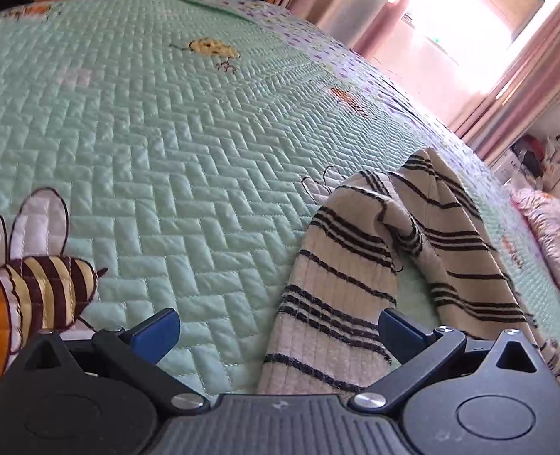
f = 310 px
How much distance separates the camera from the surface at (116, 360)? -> 7.1 cm
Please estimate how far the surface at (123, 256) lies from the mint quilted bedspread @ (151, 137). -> 12.5 cm
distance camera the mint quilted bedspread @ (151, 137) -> 24.6 cm
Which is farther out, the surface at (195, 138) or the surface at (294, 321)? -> The surface at (195, 138)
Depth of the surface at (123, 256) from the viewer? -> 16.9 cm
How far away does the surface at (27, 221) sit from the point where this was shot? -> 14.2 cm
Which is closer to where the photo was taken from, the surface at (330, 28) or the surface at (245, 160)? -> The surface at (245, 160)
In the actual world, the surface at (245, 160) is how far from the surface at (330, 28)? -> 208.3 cm
